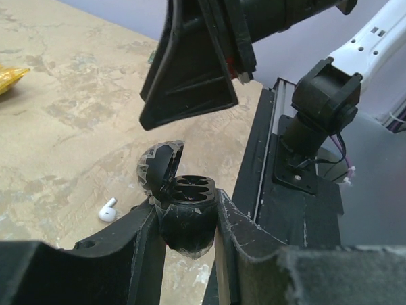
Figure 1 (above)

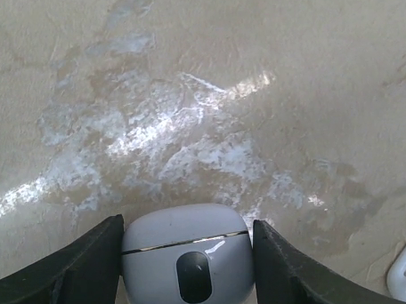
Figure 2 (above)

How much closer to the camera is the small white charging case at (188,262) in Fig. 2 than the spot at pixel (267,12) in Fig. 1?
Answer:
6.0 centimeters
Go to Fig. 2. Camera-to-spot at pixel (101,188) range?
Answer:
approx. 15.7 centimeters
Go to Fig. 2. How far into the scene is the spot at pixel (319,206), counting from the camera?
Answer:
approx. 17.6 centimeters
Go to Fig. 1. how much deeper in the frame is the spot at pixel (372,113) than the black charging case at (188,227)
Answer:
approx. 55.5 centimeters
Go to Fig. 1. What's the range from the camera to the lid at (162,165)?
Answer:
approx. 10.7 centimeters
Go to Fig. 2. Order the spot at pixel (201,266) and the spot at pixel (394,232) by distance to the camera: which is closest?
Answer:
the spot at pixel (201,266)
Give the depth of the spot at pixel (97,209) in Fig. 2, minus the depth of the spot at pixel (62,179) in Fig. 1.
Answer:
-14.6 centimeters
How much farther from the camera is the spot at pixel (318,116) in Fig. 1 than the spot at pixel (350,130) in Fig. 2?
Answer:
19.0 centimeters
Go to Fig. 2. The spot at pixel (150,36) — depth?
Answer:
approx. 16.7 centimeters
